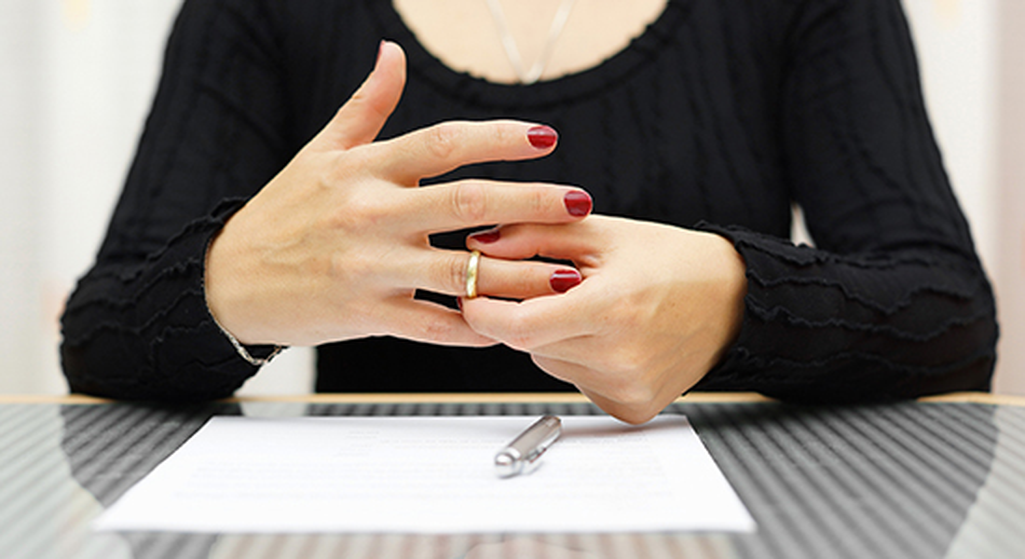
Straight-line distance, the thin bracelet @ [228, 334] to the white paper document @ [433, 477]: 15.1 cm.
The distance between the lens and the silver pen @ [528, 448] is 38.0 cm.
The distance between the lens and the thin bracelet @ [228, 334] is 46.8 cm.
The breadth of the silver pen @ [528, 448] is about 1.3 cm.
